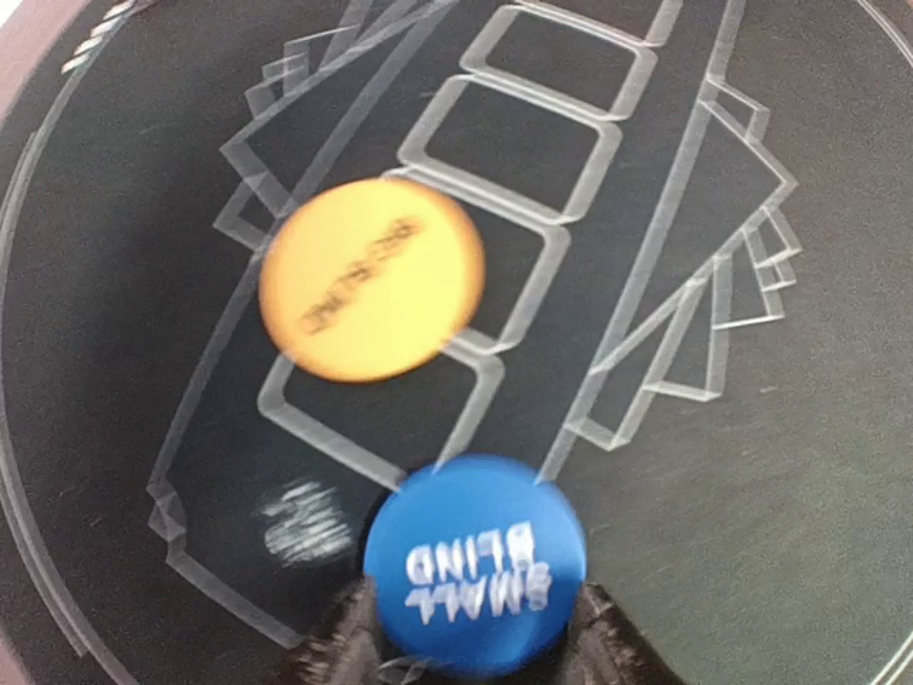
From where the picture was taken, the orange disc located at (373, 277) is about 0.108 m away.
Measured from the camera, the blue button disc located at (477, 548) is 0.091 m away.
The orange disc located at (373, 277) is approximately 0.056 m in width.
